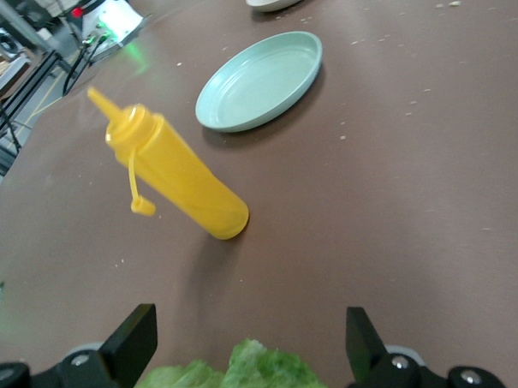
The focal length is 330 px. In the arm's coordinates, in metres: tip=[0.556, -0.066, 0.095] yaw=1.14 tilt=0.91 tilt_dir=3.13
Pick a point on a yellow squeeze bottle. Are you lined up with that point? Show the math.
Yellow squeeze bottle: pixel (175, 175)
Going straight down, the gripper lands at: (324, 356)
Offset right in the picture ≈ -0.066 m
Offset up in the picture ≈ 0.113 m
Picture right, in the arm's axes = (cos(yaw), sin(yaw)) = (cos(1.14), sin(1.14)) = (0.418, 0.909)
Picture up, in the arm's axes = (-sin(yaw), cos(yaw)) = (-0.909, 0.418)
Move = offset right · picture right + offset up · picture up = -0.066 · (0.418, 0.909) + 0.113 · (-0.909, 0.418) = (-0.130, -0.013) m
Goal = tip + move = (0.556, -0.066) + (-0.130, -0.013) = (0.426, -0.079) m
Length of the move = √((-0.130)² + (-0.013)²) = 0.131 m
Lined up (within 0.02 m)? 0.131 ≥ 0.02, so no
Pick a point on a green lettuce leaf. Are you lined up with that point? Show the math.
Green lettuce leaf: pixel (248, 376)
Going straight down, the gripper lands at: (324, 356)
Offset right in the picture ≈ -0.052 m
Offset up in the picture ≈ -0.011 m
Picture right, in the arm's axes = (cos(yaw), sin(yaw)) = (cos(1.14), sin(1.14)) = (0.418, 0.909)
Picture up, in the arm's axes = (-sin(yaw), cos(yaw)) = (-0.909, 0.418)
Move = offset right · picture right + offset up · picture up = -0.052 · (0.418, 0.909) + (-0.011) · (-0.909, 0.418) = (-0.012, -0.052) m
Goal = tip + move = (0.556, -0.066) + (-0.012, -0.052) = (0.544, -0.118) m
Length of the move = √((-0.012)² + (-0.052)²) = 0.053 m
Lined up (within 0.02 m)? 0.053 ≥ 0.02, so no
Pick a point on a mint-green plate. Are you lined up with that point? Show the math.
Mint-green plate: pixel (257, 80)
Going straight down, the gripper lands at: (324, 356)
Offset right in the picture ≈ -0.064 m
Offset up in the picture ≈ 0.391 m
Picture right, in the arm's axes = (cos(yaw), sin(yaw)) = (cos(1.14), sin(1.14)) = (0.418, 0.909)
Picture up, in the arm's axes = (-sin(yaw), cos(yaw)) = (-0.909, 0.418)
Move = offset right · picture right + offset up · picture up = -0.064 · (0.418, 0.909) + 0.391 · (-0.909, 0.418) = (-0.382, 0.105) m
Goal = tip + move = (0.556, -0.066) + (-0.382, 0.105) = (0.174, 0.039) m
Length of the move = √((-0.382)² + 0.105²) = 0.396 m
Lined up (within 0.02 m)? 0.396 ≥ 0.02, so no
